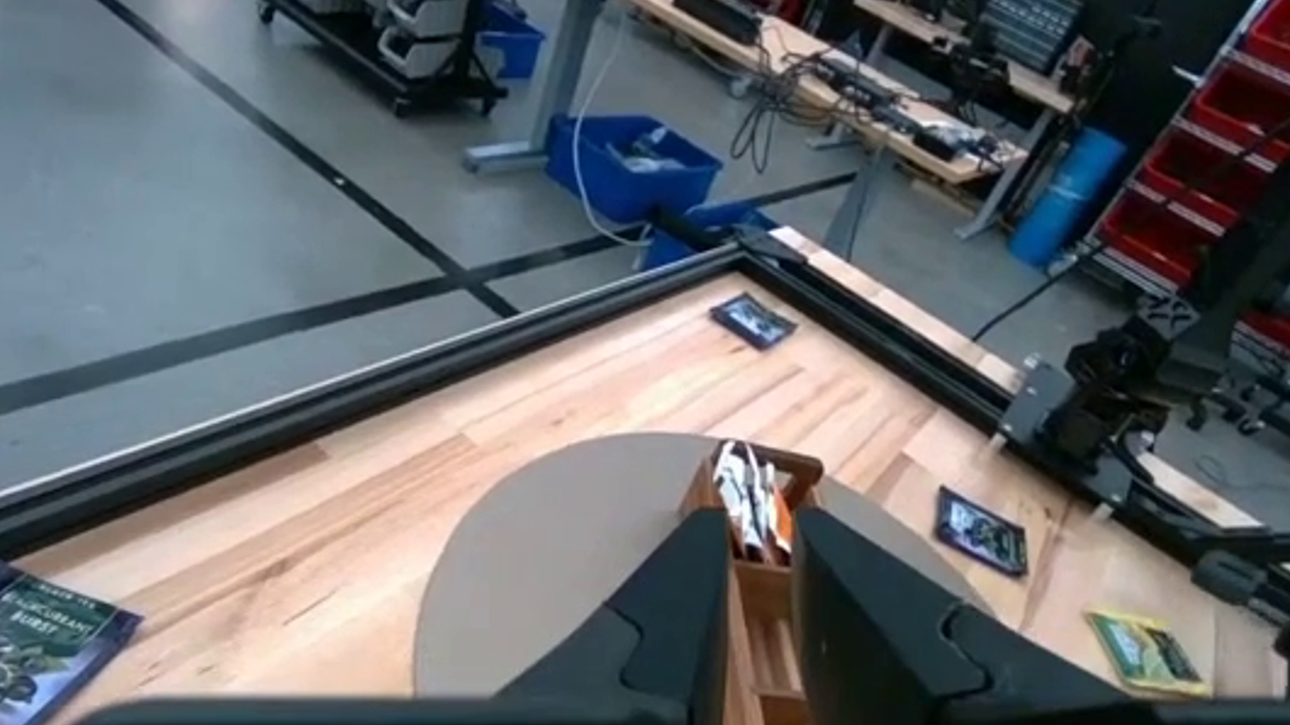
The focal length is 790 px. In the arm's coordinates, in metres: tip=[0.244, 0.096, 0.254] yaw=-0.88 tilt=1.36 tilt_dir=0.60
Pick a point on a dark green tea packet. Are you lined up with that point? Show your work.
Dark green tea packet: pixel (10, 645)
Spot straight below the gripper: below the picture
Gap right in the picture ≈ -0.196 m
Gap up in the picture ≈ 0.124 m
Picture right, in the arm's axes = (cos(yaw), sin(yaw)) = (cos(-0.88), sin(-0.88)) = (0.637, -0.771)
Picture up, in the arm's axes = (-sin(yaw), cos(yaw)) = (0.771, 0.637)
Move = gap right · picture right + gap up · picture up = -0.196 · (0.637, -0.771) + 0.124 · (0.771, 0.637) = (-0.029, 0.230) m
Target = tip + move = (0.244, 0.096) + (-0.029, 0.230) = (0.215, 0.326) m
Length of the move = √((-0.029)² + 0.230²) = 0.232 m
Lined up (within 0.02 m)? 0.232 ≥ 0.02, so no
